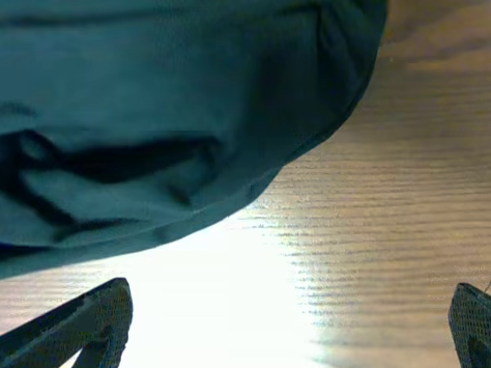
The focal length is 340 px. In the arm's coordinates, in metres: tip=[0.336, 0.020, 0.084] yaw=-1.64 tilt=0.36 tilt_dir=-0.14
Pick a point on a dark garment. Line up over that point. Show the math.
Dark garment: pixel (145, 104)
Where the gripper would land: (287, 234)
Gap right in the image ≈ -0.079 m
Gap up in the image ≈ 0.073 m
Image right, in the arm's axes = (cos(yaw), sin(yaw)) = (cos(-1.64), sin(-1.64)) = (-0.069, -0.998)
Image up, in the arm's axes = (-sin(yaw), cos(yaw)) = (0.998, -0.069)
Move = gap right * image right + gap up * image up = -0.079 * (-0.069, -0.998) + 0.073 * (0.998, -0.069) = (0.078, 0.074) m
Target = tip + move = (0.336, 0.020) + (0.078, 0.074) = (0.414, 0.094) m
Distance to move = sqrt(0.078^2 + 0.074^2) = 0.108 m
Lined up to begin with (within 0.02 m)? 0.108 >= 0.02, so no
